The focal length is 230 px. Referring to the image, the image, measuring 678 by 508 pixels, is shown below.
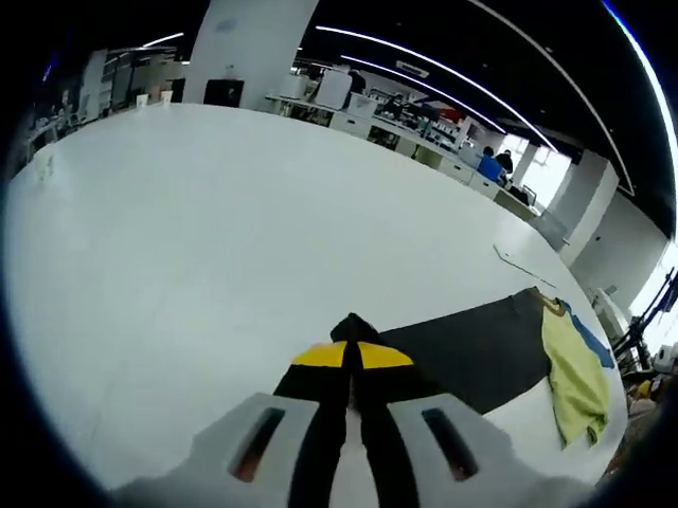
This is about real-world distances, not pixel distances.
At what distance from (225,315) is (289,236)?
0.11m

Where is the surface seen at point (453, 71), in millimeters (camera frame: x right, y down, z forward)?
(2196, -3730, 3223)

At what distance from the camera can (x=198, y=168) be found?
0.915 feet

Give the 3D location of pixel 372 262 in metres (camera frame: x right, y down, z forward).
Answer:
(0.024, 0.016, 0.238)

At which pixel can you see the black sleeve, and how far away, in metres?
(477, 348), 0.184 metres

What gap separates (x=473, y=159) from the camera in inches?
93.56

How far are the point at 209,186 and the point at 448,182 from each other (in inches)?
30.43

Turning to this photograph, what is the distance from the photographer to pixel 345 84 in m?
1.70

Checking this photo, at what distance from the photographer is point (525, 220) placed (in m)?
2.27

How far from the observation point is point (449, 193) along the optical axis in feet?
2.08

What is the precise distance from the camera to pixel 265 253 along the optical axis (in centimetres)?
19.8

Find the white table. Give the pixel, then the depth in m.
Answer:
[201, 234], 0.185 m

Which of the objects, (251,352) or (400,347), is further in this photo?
(400,347)

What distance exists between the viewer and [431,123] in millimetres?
4844

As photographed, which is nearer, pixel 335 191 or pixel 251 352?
pixel 251 352

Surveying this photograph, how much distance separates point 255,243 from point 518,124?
7.01 m

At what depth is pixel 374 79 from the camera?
510.5cm

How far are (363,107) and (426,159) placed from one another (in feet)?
3.52

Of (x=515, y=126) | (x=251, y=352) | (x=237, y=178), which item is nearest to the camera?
(x=251, y=352)
